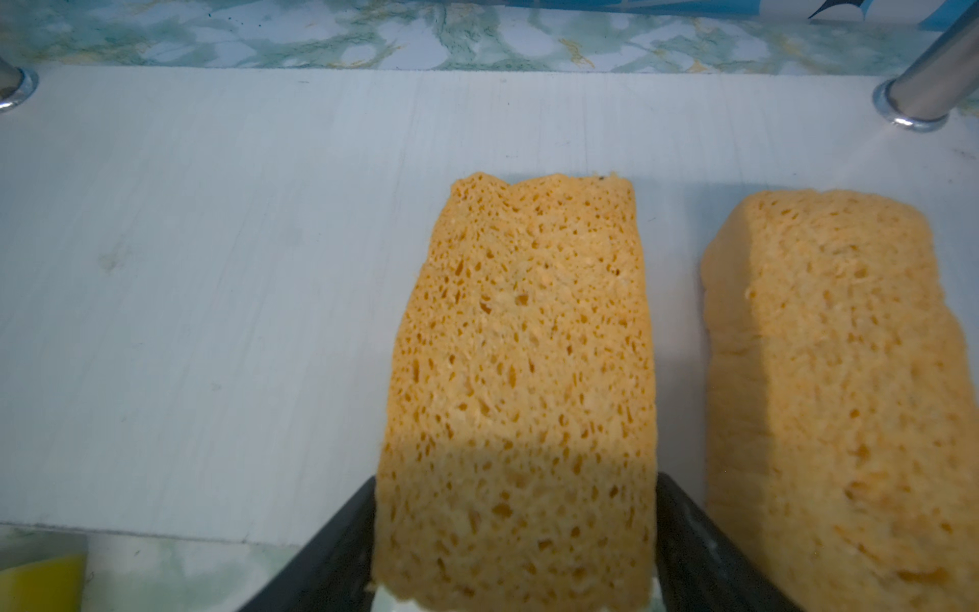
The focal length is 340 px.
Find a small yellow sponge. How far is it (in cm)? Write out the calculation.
Position in the image: (518, 468)
Edge pixels: (389, 391), (653, 396)
Size in pixels = sqrt((653 - 389)**2 + (396 - 391)**2) = 264 px
True size ~ 6.7 cm
Distance from the camera = focal length * true size / size in pixels = 340 * 6.7 / 264 = 8.6 cm
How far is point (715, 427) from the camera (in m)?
0.107
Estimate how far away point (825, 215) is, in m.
0.103
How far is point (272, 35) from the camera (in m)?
0.295
